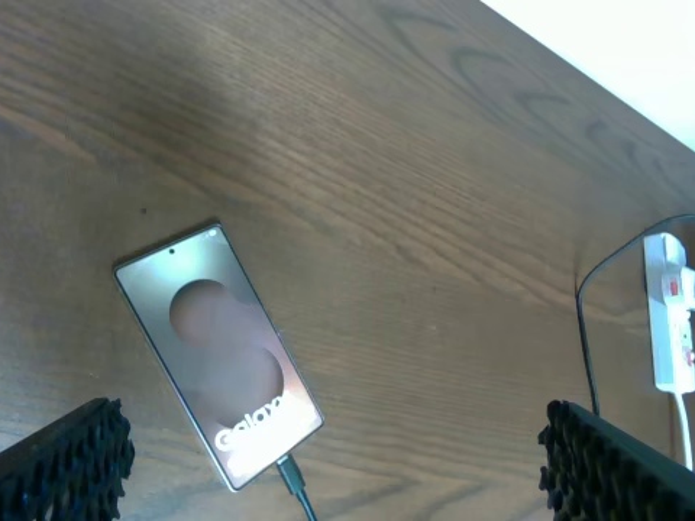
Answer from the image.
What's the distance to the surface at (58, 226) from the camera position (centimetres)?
28.4cm.

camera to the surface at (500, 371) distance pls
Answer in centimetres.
45.2cm.

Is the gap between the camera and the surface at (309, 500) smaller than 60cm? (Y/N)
Y.

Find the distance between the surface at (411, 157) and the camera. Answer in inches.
17.7in.

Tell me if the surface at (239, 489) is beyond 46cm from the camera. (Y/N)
N.

